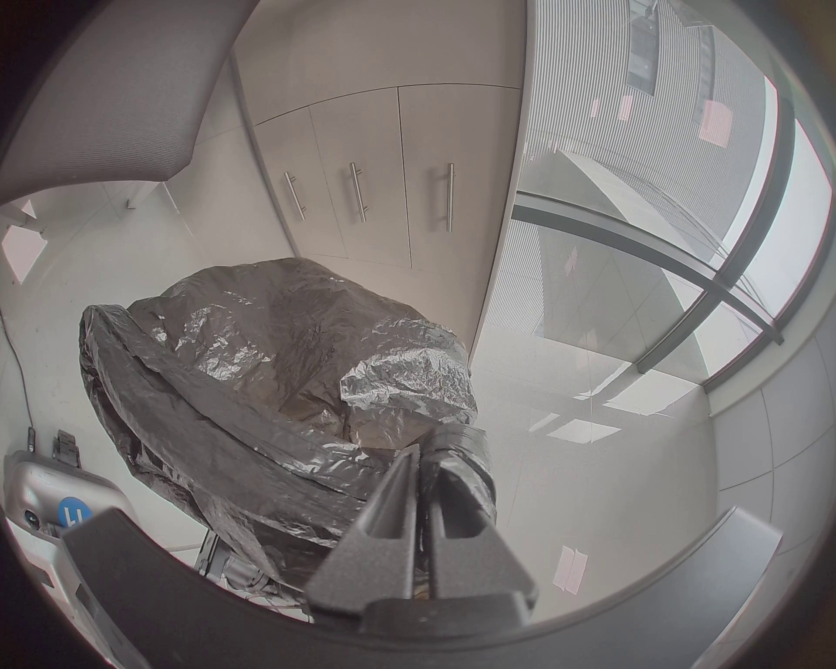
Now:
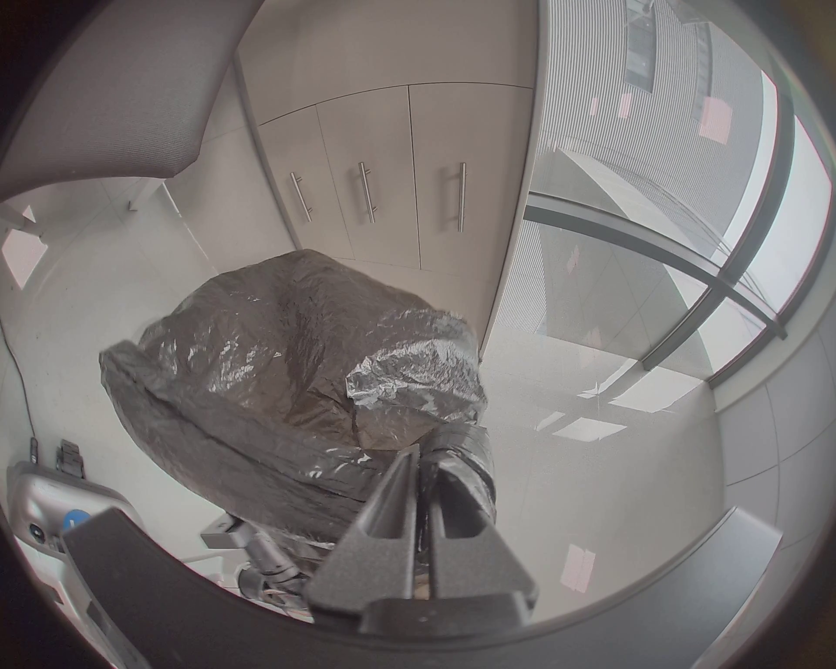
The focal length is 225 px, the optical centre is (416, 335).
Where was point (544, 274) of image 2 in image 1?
[540, 275]
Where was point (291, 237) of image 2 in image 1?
[286, 234]
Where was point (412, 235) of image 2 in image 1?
[403, 235]
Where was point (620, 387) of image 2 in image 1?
[614, 390]
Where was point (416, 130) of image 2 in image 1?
[405, 131]
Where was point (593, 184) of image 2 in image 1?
[590, 185]
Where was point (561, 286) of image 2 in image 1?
[556, 288]
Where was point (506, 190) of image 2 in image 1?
[494, 190]
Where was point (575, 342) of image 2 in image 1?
[571, 344]
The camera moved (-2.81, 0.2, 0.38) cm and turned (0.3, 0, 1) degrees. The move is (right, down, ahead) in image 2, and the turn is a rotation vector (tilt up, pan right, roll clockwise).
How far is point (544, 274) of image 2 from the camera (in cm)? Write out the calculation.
Same point in image 1: (540, 275)
Lens distortion: too large to triangulate
Estimated depth ≈ 99.5 cm
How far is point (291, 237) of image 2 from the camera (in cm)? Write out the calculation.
Same point in image 1: (286, 234)
Lens distortion: too large to triangulate
Estimated depth ≈ 77.2 cm
